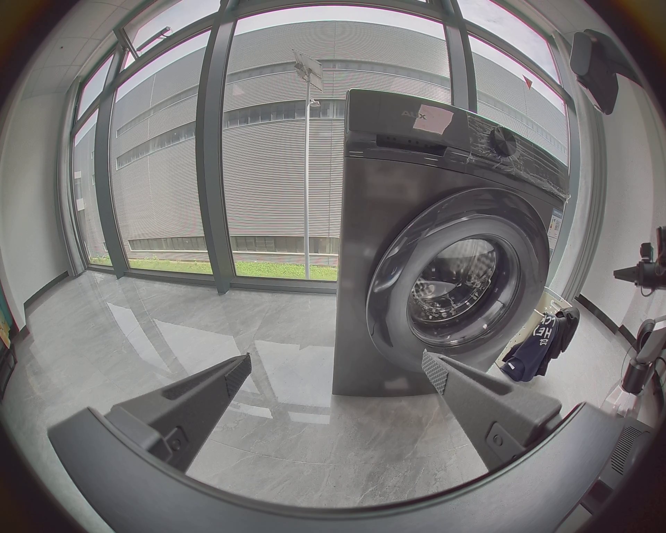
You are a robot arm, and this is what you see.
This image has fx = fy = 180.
[request] Say the depth of the washing machine at [443, 243].
[reply] roughly 29.9 cm
[request] Which is closer to the camera if you compare point [435, 312] and point [299, 308]?
[reply] point [435, 312]
[request] Determine whether point [276, 122] is located at a distance greater than 200 cm from the camera.
[reply] nope
[request] Please report the distance between the lens and point [415, 337].
[reply] roughly 40.9 cm
[request] Which is at a greater distance from the camera, point [467, 152] or point [242, 125]?
[reply] point [242, 125]
[request] How far back from the lens is point [354, 136]?
[reply] roughly 24.7 cm
